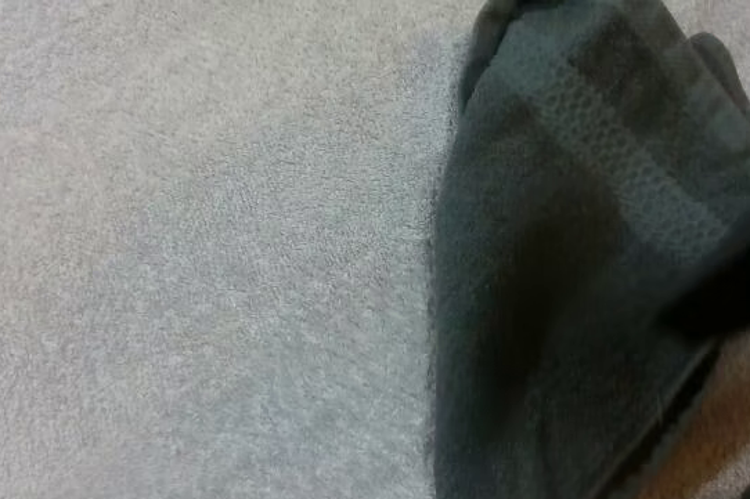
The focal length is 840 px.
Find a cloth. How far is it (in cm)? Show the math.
Position in the image: (584, 386)
Edges: (435, 298), (706, 370)
Span in pixels = sqrt((706 - 435)^2 + (370 - 298)^2) = 280 px
Actual span: about 12.0 cm
Depth = focal length * actual span / span in pixels = 840 * 12.0 / 280 = 36.0 cm
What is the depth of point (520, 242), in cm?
35.4
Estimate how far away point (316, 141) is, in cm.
39.2
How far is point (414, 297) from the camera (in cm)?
37.0
